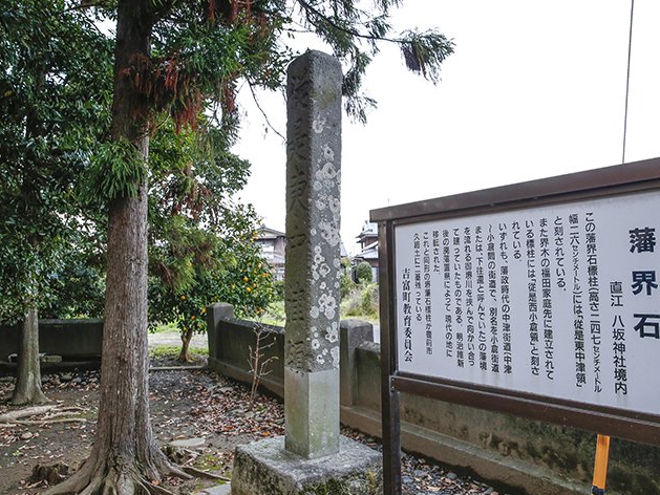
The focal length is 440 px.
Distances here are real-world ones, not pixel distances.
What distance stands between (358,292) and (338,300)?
18.5 meters

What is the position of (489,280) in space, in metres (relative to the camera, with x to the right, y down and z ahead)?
(0.77, 0.16, 2.10)

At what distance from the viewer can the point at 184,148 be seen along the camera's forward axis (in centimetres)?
576

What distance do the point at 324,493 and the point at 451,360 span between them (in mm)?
1088

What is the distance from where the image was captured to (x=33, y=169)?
17.1 ft

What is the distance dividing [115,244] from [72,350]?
5999 millimetres

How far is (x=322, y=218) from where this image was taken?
2.85 meters

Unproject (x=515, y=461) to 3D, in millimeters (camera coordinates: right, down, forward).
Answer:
(1671, 1930, 3936)

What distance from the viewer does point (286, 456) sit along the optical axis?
2.78m

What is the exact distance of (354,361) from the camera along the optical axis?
555cm

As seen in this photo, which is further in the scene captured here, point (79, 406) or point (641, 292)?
point (79, 406)

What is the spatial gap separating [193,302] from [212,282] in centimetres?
56

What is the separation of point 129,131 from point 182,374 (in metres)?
5.94

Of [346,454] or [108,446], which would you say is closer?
[346,454]

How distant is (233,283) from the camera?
9644 mm

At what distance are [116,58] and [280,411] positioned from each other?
16.3ft

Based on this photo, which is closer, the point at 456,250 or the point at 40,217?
the point at 456,250

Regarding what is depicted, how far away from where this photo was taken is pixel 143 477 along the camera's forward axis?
405 cm

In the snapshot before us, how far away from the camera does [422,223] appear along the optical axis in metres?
2.39

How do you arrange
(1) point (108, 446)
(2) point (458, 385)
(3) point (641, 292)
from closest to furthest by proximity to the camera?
(3) point (641, 292), (2) point (458, 385), (1) point (108, 446)

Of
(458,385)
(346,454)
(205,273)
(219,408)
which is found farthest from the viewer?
(205,273)

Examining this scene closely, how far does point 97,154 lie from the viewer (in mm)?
3847

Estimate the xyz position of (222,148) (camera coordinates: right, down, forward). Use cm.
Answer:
(-150, -139, 617)
